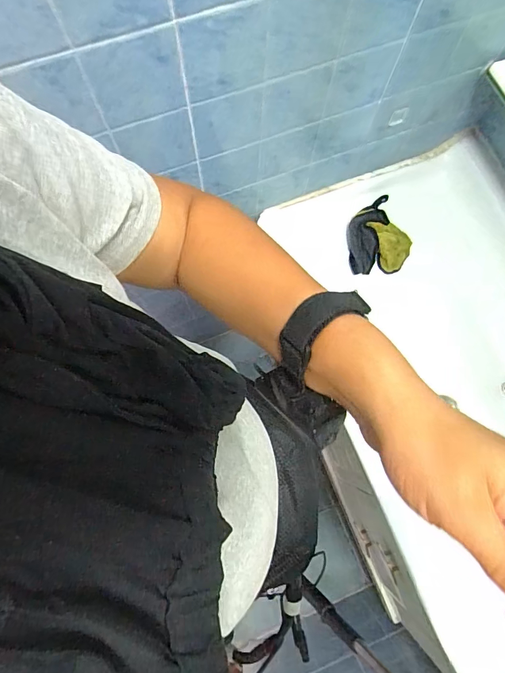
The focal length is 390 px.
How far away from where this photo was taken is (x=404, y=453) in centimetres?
19.0

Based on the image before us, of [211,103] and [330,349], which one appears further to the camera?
[211,103]

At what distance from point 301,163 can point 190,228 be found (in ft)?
1.455

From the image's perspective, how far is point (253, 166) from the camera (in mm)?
627

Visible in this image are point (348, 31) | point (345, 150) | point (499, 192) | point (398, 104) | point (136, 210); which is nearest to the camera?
point (136, 210)

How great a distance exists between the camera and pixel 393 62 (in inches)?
20.55

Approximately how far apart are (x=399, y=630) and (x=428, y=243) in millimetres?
968

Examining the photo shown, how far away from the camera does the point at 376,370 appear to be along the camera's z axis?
215 millimetres

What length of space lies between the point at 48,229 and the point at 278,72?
0.404m

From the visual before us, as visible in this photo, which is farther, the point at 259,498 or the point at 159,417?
the point at 259,498

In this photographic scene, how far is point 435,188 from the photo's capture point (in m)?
0.782

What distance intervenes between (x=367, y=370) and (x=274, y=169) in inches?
21.12

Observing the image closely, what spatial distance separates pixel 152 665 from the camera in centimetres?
18.3

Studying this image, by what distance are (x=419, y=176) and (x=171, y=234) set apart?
67.6cm

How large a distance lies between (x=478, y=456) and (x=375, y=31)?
0.507 m

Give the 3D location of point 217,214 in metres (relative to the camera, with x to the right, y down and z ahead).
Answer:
(-0.027, -0.096, 0.307)

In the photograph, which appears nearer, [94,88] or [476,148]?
[94,88]

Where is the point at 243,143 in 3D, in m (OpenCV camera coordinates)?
(-0.013, -0.279, 0.568)

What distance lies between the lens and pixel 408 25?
47.2 centimetres

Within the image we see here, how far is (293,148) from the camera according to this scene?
0.625 metres

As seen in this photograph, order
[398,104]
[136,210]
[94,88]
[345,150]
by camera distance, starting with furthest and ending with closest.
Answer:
[345,150] → [398,104] → [94,88] → [136,210]

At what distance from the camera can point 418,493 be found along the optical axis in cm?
18.4

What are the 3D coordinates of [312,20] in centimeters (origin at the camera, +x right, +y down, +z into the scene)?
(6.5, -33.9, 42.2)
